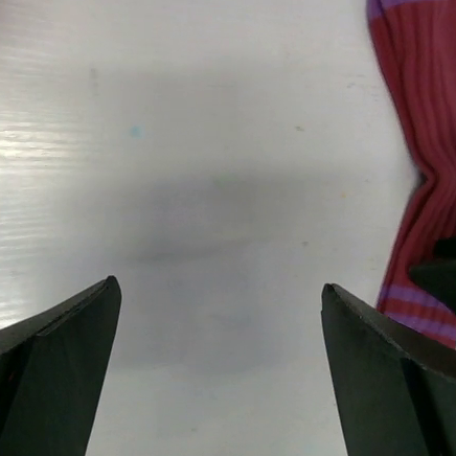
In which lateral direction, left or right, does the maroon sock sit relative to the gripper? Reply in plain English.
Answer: Looks like right.
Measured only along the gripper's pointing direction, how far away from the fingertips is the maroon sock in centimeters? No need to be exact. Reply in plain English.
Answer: Still 20 cm.
